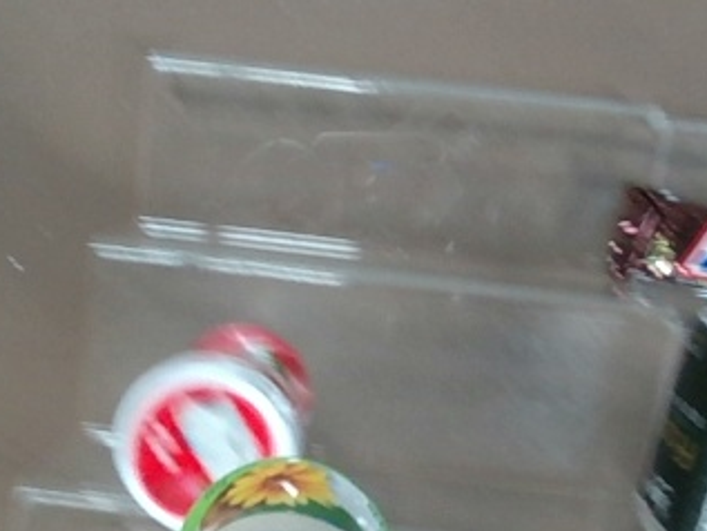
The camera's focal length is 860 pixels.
measured depth of the spot at pixel [250, 518] (inches): 6
the spot at pixel [201, 268] camera depth (inches): 17
measured depth of the spot at pixel [612, 166] (inches): 16
the spot at pixel [511, 217] depth from viewpoint (inches): 16
distance from the spot at pixel [612, 166] to the spot at pixel [201, 268] (inches): 8
the spot at pixel [248, 18] observed depth (inches): 16
measured depth of the spot at pixel [14, 364] (inches): 17
